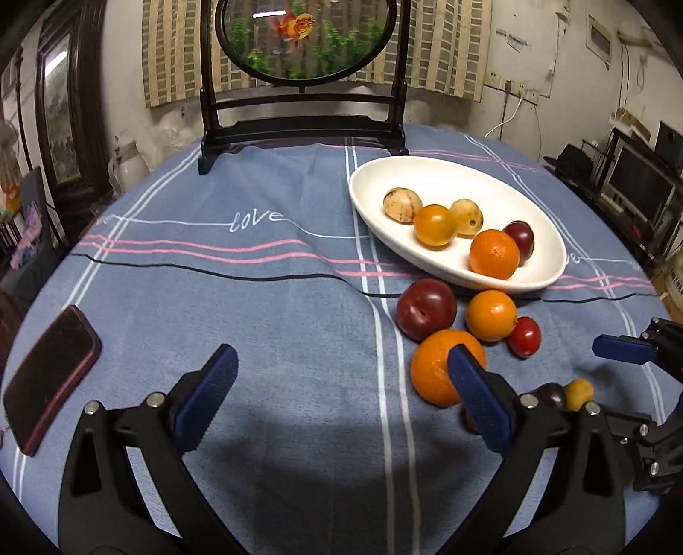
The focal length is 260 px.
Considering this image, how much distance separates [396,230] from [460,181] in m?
0.171

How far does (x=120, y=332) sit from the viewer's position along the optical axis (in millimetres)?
155

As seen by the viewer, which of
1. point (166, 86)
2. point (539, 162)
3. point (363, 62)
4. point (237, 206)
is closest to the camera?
point (237, 206)

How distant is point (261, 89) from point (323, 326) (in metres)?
1.047

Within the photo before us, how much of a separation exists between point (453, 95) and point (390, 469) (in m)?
1.131

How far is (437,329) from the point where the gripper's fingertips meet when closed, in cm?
6.4

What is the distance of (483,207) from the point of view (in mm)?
303

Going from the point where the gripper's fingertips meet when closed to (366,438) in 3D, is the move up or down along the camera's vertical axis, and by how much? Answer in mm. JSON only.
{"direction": "down", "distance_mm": 57}

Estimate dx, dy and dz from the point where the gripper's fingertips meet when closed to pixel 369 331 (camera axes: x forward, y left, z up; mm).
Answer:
(37, -18, -5)

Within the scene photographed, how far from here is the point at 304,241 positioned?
22.3 cm

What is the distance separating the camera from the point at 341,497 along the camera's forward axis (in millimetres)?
97

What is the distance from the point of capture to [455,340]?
13.1 cm

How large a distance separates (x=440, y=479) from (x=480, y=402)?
0.071 metres

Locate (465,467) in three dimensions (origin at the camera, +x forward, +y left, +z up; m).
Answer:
(0.105, -0.071, -0.112)

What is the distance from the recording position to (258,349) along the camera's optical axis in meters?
0.160

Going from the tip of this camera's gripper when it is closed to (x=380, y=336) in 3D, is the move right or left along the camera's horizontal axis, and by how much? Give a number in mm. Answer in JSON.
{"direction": "right", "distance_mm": 25}

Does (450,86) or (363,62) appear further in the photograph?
(450,86)

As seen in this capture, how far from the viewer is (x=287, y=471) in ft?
0.348

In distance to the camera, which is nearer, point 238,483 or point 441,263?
point 238,483

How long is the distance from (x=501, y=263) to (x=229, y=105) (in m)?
0.471

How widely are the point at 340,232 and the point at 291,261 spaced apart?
69 mm

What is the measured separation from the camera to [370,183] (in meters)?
0.292

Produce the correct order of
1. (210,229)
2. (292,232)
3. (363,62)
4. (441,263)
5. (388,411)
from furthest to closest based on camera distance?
(363,62) > (210,229) > (292,232) > (441,263) > (388,411)

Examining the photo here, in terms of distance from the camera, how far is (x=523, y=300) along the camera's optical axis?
7.70 inches

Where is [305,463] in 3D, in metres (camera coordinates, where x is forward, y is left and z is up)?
(0.110, 0.019, -0.101)

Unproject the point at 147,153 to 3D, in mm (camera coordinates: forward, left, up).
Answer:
(980, 1002, 606)

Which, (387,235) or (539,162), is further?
(539,162)
